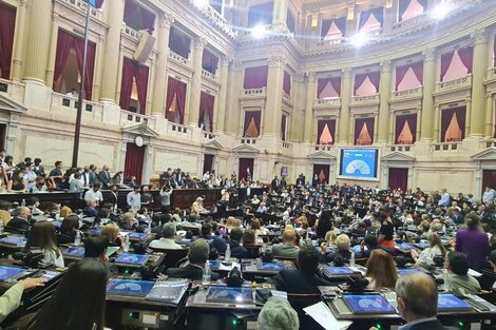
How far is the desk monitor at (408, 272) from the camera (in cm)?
389.6
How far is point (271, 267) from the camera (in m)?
3.76
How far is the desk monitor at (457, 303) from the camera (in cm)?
269.8
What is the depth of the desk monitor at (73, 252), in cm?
385.5
